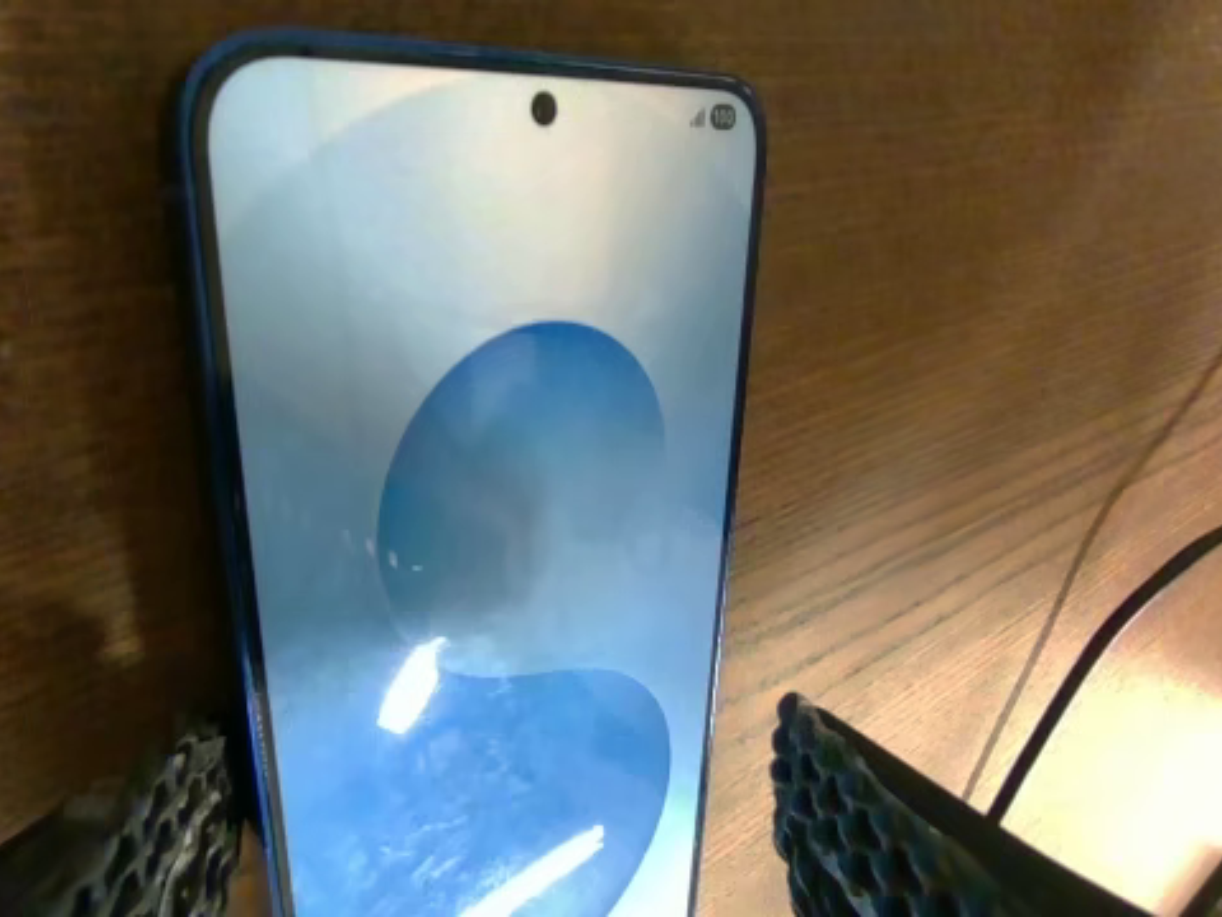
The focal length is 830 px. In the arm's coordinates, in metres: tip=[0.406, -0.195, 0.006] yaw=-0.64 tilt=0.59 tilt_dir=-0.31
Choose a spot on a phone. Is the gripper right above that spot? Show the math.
Phone: at (469, 220)
Where the gripper would land: (459, 708)
Gap right in the picture ~ 0.001 m
Gap up in the picture ~ 0.059 m
Picture right, in the arm's axes = (cos(yaw), sin(yaw)) = (cos(-0.64), sin(-0.64)) = (0.802, -0.597)
Picture up, in the arm's axes = (-sin(yaw), cos(yaw)) = (0.597, 0.802)
Move = gap right * picture right + gap up * picture up = 0.001 * (0.802, -0.597) + 0.059 * (0.597, 0.802) = (0.036, 0.047) m
Goal = tip + move = (0.406, -0.195) + (0.036, 0.047) = (0.442, -0.148) m
Length of the move = sqrt(0.036**2 + 0.047**2) = 0.059 m
Lined up (within 0.02 m)? 0.059 >= 0.02, so no
